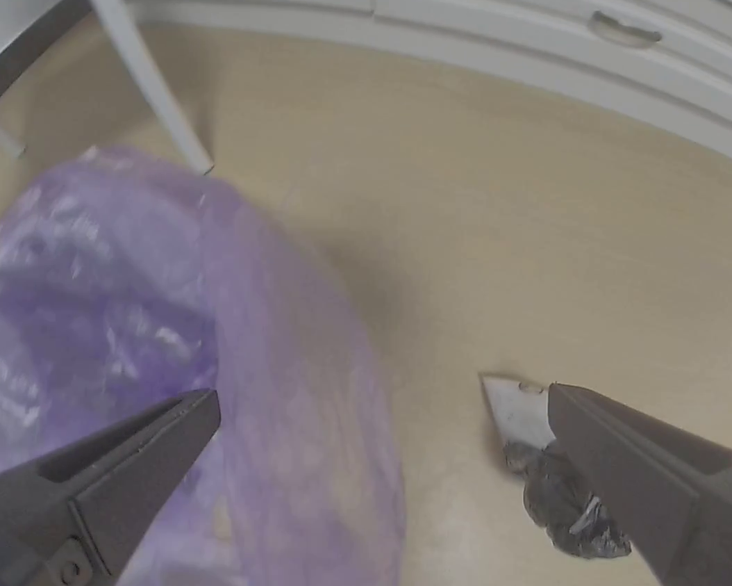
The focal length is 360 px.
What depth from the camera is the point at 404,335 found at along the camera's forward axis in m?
0.40

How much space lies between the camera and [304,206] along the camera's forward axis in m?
0.46

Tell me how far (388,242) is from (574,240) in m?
0.24

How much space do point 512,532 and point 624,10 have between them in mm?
655

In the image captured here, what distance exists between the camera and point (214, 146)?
1.666ft

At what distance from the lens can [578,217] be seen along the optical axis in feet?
1.43

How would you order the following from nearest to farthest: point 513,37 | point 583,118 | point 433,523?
point 433,523 → point 513,37 → point 583,118

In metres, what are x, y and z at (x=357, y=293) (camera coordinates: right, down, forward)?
(-0.010, 0.000, 0.419)

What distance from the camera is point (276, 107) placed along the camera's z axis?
53.1cm

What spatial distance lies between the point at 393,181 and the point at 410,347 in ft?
0.73

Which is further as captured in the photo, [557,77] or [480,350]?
[557,77]

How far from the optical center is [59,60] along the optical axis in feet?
2.16

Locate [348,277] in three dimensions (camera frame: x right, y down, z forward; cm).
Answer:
(-2.1, -1.8, 42.7)

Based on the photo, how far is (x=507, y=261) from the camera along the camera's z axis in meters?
0.42

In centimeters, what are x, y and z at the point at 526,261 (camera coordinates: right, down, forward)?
(19.8, -3.3, 42.0)

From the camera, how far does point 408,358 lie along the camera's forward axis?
1.284 feet

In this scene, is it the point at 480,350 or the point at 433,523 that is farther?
the point at 480,350

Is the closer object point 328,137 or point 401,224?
point 401,224

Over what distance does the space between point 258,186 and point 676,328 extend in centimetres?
59.3

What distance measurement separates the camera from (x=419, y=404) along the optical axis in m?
0.38

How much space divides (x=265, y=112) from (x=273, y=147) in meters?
0.08

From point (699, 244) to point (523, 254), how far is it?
298 millimetres

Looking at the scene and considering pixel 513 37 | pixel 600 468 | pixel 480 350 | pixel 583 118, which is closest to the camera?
pixel 600 468
